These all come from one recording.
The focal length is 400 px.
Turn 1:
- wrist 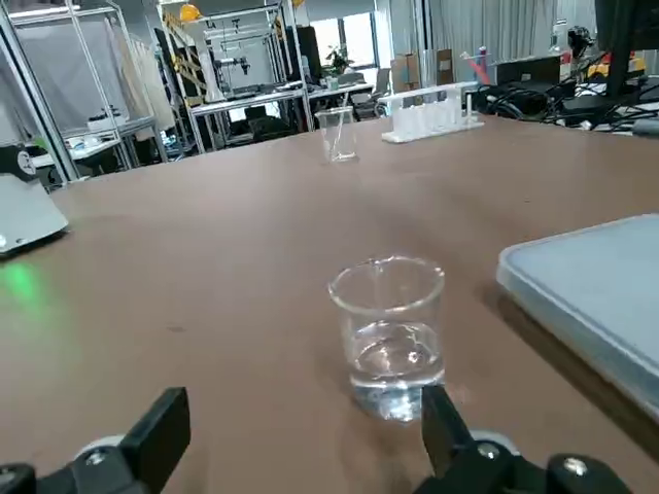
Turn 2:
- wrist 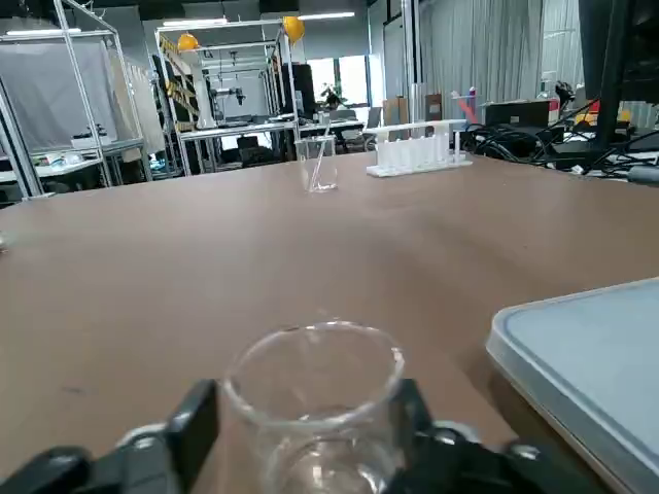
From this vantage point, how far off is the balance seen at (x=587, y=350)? 0.178 m, roughly.
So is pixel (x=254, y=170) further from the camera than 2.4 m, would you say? no
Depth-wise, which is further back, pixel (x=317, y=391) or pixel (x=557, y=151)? That's pixel (x=557, y=151).
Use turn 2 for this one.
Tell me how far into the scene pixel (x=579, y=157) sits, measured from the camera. The camera is 0.764 m from pixel (x=579, y=157).
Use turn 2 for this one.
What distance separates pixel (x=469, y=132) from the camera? Roughly 1.074 m from the viewpoint.
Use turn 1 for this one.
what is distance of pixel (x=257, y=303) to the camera Roughly 0.348 m from the viewpoint.
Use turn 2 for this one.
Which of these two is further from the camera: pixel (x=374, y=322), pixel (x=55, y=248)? Looks like pixel (x=55, y=248).
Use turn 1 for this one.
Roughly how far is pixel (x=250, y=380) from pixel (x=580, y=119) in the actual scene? Around 0.856 m, point to point.
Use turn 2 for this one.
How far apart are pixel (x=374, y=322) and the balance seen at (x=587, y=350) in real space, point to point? Estimated: 0.142 m.
